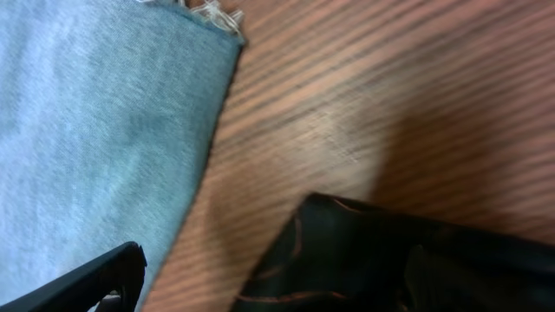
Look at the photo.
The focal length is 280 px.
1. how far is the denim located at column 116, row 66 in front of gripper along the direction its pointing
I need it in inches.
approximately 2.7 in
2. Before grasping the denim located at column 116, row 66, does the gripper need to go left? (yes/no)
yes
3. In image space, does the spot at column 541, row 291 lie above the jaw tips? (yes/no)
no
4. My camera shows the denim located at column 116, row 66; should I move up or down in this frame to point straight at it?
up
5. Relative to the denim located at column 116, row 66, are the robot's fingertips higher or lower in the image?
lower
